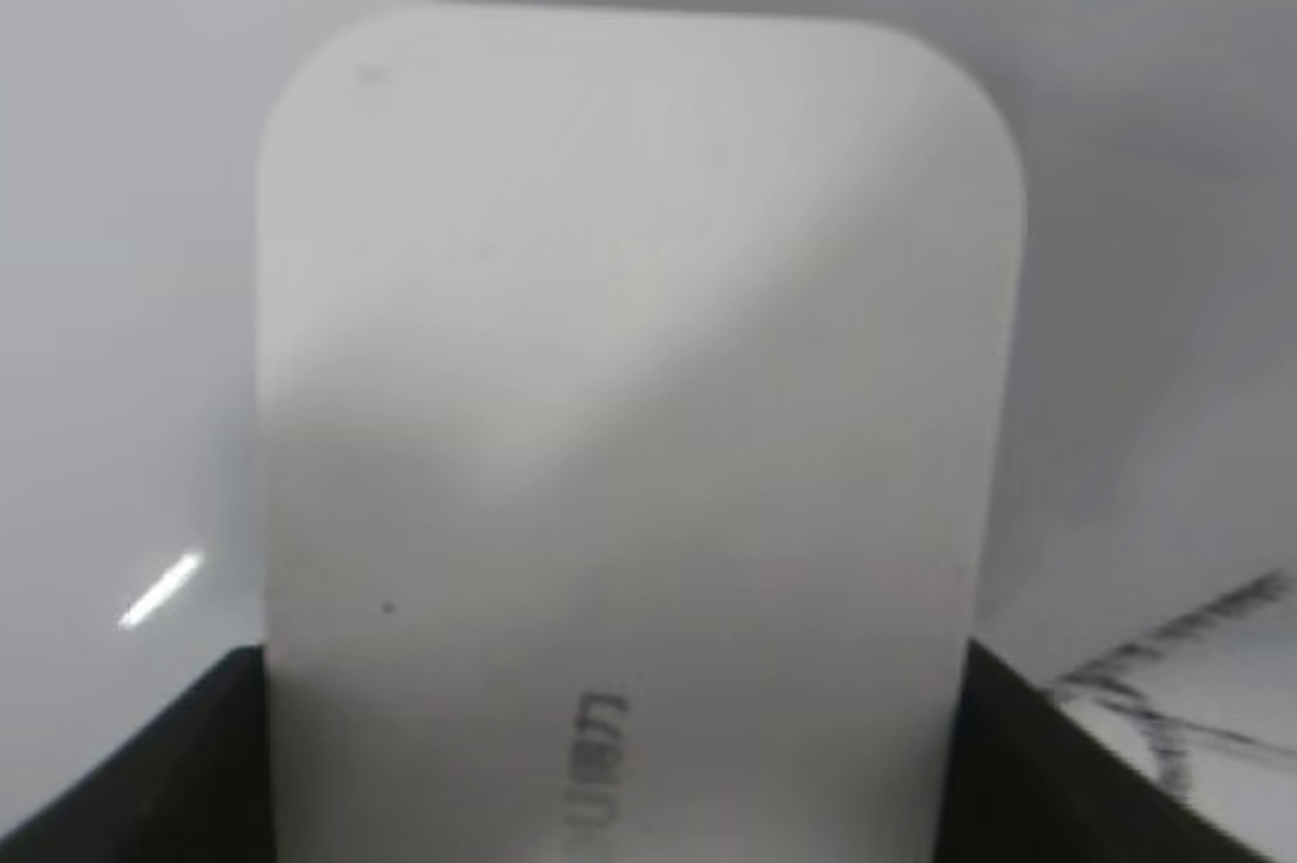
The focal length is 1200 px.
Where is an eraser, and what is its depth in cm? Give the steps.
Position in the image: (628, 491)
Edges: (266, 552), (979, 552)
Size in the image = 979 - 266 = 713 px
True size: about 5.9 cm
Distance from the camera = focal length * true size / size in the image = 1200 * 5.9 / 713 = 9.9 cm
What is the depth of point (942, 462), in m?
0.096
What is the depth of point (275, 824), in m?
0.109
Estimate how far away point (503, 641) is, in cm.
10.2
